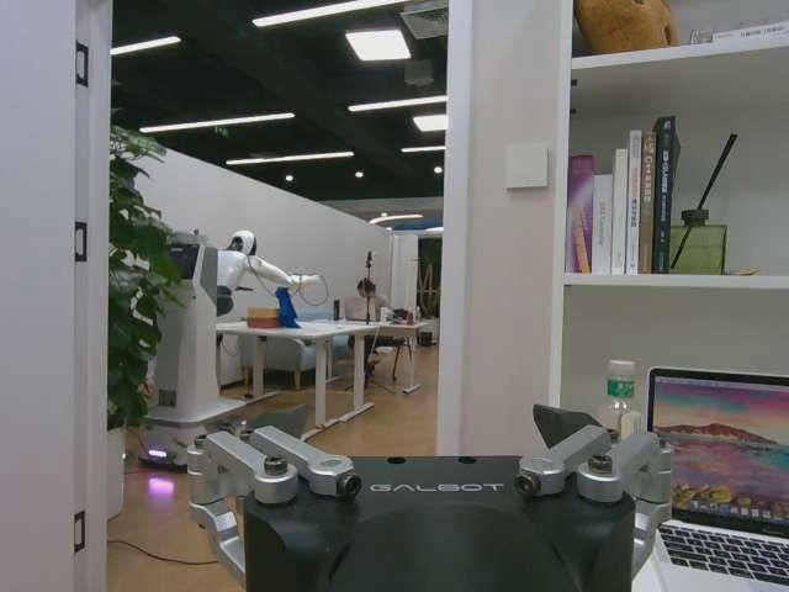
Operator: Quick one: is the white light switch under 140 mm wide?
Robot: Yes
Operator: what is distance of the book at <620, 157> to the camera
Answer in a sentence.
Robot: Looking through the camera, the book at <620, 157> is about 803 mm away.
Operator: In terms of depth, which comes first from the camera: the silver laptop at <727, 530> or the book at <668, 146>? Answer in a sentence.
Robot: Depth-wise, of the silver laptop at <727, 530> and the book at <668, 146>, the nearer is the silver laptop.
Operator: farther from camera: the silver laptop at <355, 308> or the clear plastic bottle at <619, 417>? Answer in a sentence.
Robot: Of the silver laptop at <355, 308> and the clear plastic bottle at <619, 417>, the more distant from the viewpoint is the silver laptop.
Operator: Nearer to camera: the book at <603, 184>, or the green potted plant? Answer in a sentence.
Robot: Of the book at <603, 184> and the green potted plant, the one in front from the camera's view is the book.
